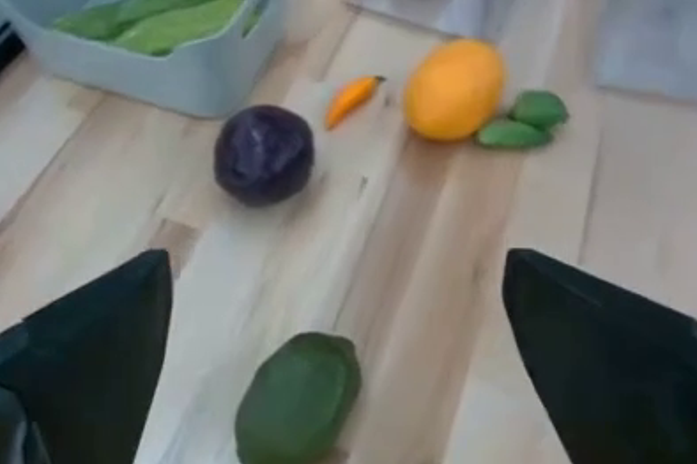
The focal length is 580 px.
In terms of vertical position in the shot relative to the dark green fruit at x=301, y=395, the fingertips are further up.
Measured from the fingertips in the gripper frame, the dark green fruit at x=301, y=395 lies 3 millimetres left, 131 millimetres down and 121 millimetres forward.
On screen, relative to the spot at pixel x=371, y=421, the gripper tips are higher.
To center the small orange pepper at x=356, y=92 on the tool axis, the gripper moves 40 millimetres right and 28 millimetres down.
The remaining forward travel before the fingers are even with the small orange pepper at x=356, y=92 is 315 millimetres.
